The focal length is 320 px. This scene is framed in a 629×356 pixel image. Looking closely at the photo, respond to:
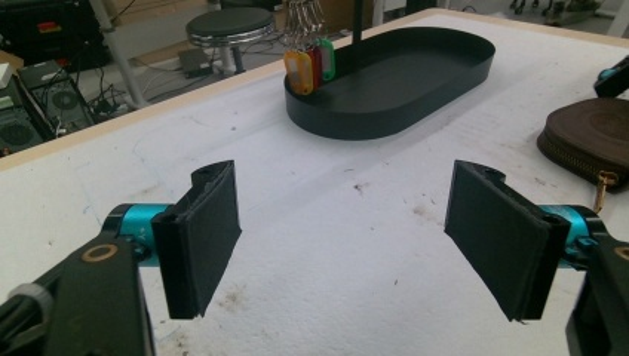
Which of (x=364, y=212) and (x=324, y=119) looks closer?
(x=364, y=212)

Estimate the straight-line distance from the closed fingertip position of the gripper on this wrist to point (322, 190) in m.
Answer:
0.148

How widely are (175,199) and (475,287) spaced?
0.226 metres

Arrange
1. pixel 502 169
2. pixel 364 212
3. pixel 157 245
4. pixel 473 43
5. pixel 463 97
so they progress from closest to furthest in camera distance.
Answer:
pixel 157 245, pixel 364 212, pixel 502 169, pixel 463 97, pixel 473 43

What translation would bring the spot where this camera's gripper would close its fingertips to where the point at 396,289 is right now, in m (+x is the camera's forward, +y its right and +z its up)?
(0.079, 0.040, -0.060)

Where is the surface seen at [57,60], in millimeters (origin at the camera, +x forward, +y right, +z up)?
(2100, -1694, 776)

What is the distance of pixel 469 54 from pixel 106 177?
1.529 ft

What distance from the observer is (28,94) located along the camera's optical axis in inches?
49.12

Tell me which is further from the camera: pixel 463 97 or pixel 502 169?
pixel 463 97

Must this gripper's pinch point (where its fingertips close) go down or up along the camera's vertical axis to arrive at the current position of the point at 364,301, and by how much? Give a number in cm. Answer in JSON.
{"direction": "down", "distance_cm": 6.5}

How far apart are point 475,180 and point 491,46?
40.0 centimetres

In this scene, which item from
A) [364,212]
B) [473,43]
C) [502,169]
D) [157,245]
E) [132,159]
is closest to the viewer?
[157,245]

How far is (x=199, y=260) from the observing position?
7.7cm

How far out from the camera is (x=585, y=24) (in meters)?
2.425

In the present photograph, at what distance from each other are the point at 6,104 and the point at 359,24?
132.8 cm

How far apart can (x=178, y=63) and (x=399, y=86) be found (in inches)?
88.05

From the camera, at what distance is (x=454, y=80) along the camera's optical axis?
1.125 feet

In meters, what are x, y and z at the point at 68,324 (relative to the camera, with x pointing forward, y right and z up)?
(0.048, -0.037, -0.022)

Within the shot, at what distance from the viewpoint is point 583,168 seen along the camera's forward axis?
0.249 meters

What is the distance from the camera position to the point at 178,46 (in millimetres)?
2249

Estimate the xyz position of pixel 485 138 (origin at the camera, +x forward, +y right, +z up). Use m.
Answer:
(0.304, 0.162, 0.037)

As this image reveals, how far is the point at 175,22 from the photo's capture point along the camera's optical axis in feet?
5.401

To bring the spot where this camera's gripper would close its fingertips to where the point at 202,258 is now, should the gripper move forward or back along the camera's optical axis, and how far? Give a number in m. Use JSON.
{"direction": "back", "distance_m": 0.035}

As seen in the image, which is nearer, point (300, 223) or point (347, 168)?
point (300, 223)

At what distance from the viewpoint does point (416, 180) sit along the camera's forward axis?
26.5 cm

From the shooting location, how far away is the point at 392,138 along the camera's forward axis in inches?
12.27

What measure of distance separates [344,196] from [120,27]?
1.693m
